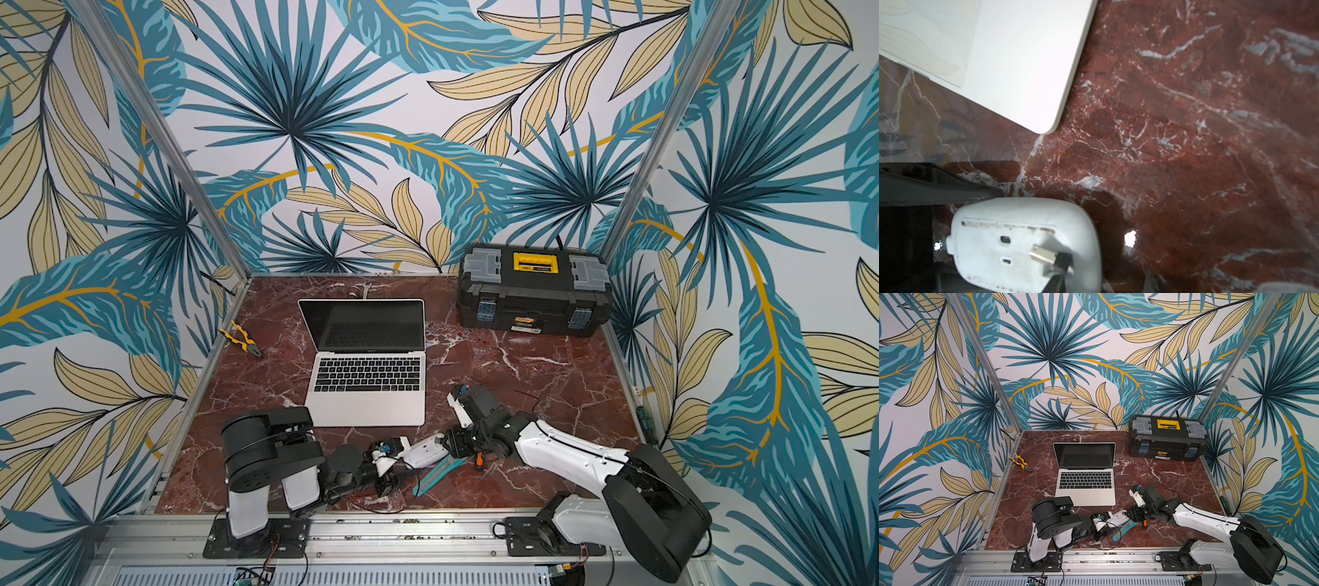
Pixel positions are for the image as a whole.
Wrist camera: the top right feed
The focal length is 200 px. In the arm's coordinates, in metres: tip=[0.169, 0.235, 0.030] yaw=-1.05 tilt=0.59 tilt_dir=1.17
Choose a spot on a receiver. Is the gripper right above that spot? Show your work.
Receiver: pixel (1049, 258)
Going straight down, the gripper lands at: (1120, 264)
Gap right in the picture ≈ -0.027 m
Gap up in the picture ≈ 0.010 m
Picture right, in the arm's axes = (cos(yaw), sin(yaw)) = (cos(-1.05), sin(-1.05)) = (0.498, -0.867)
Picture up, in the arm's axes = (-sin(yaw), cos(yaw)) = (0.867, 0.498)
Move = gap right × picture right + gap up × picture up = -0.027 × (0.498, -0.867) + 0.010 × (0.867, 0.498) = (-0.005, 0.028) m
Target = tip + move = (0.169, 0.235) + (-0.005, 0.028) = (0.164, 0.263) m
Distance to move = √((-0.005)² + 0.028²) = 0.028 m
Lined up (within 0.02 m)? 0.028 ≥ 0.02, so no
